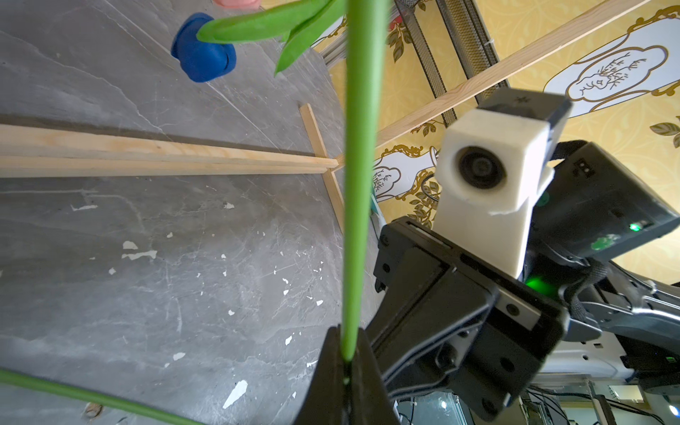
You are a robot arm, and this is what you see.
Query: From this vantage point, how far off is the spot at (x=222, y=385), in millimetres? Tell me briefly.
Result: The spot at (x=222, y=385) appears at a camera distance of 218 mm.
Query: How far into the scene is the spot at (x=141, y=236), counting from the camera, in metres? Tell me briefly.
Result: Looking through the camera, the spot at (x=141, y=236) is about 0.203 m away.
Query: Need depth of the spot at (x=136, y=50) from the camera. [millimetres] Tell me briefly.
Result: Relative to the camera, the spot at (x=136, y=50) sits at a depth of 253 mm.
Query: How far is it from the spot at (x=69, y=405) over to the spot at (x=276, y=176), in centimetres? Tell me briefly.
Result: From the spot at (x=69, y=405) to the spot at (x=276, y=176) it is 28.7 cm.
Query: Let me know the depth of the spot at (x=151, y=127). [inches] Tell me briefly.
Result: The depth of the spot at (x=151, y=127) is 9.5 in.
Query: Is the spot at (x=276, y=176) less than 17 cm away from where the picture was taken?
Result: Nope
